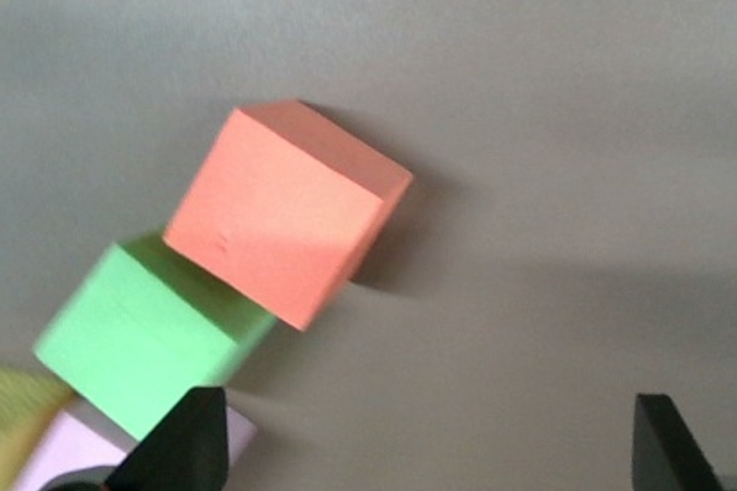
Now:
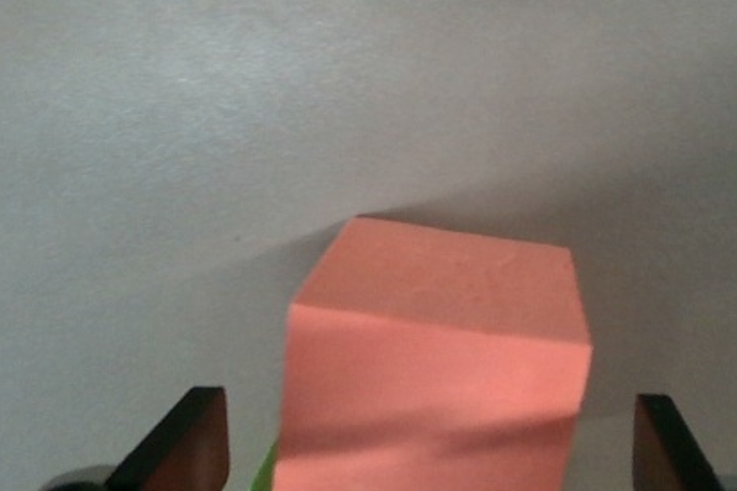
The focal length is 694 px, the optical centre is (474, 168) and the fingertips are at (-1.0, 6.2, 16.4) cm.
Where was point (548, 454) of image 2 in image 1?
[334, 254]
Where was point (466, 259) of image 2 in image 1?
[346, 145]
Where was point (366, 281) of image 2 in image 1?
[282, 123]
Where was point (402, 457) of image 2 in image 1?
[255, 221]
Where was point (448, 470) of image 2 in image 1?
[277, 239]
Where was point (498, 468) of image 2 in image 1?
[304, 250]
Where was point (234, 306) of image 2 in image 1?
[197, 122]
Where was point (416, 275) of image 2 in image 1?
[312, 134]
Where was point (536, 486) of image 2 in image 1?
[320, 270]
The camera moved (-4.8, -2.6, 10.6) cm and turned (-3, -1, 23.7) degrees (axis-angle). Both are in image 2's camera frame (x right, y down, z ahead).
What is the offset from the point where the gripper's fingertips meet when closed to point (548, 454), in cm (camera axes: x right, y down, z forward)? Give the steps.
Match in image 1: (334, 254)
Lens distortion: small
With the camera's turn undone = (334, 254) rotated by (3, 1, -23.7) degrees = (386, 264)
Shift in y = 264 - 454 = -190 px
Pixels from centre = 264 - 168 = 96 px
Depth = (focal length × move down - pixels from centre × move ahead) / shift = (694 × (-2.6) - 96 × 10.6) / (-190) = (-1804.4 - 1017.6) / (-190) = -2822 / (-190) = 14.9 cm
Right of the camera = (x - centre x) × depth / focal length = (548 - 474) × 14.9 / 694 = 1.6 cm
Down from the camera = (y - centre y) × depth / focal length = (454 - 168) × 14.9 / 694 = 6.1 cm
Offset = (right, down, depth) - fingertips = (1.6, 6.1, 14.9) - (-1.0, 6.2, 16.4) = (2.6, -0.1, -1.5) cm
Between the fingers? maybe
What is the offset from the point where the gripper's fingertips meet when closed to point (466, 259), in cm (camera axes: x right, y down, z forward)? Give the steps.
Match in image 1: (346, 145)
Lens distortion: small
With the camera's turn undone = (346, 145) rotated by (3, 1, -23.7) degrees = (352, 161)
Shift in x = 352 - 466 = -114 px
Pixels from centre = 352 - 474 = -122 px
Depth = (focal length × move right - pixels from centre × move ahead) / shift = (694 × (-4.8) - (-122) × 10.6) / (-114) = (-3331.2 - (-1293.2)) / (-114) = -2038 / (-114) = 17.9 cm
Right of the camera = (x - centre x) × depth / focal length = (466 - 474) × 17.9 / 694 = -0.2 cm
Down from the camera = (y - centre y) × depth / focal length = (259 - 168) × 17.9 / 694 = 2.3 cm
Offset = (right, down, depth) - fingertips = (-0.2, 2.3, 17.9) - (-1.0, 6.2, 16.4) = (0.8, -3.9, 1.5) cm
Between the fingers? no
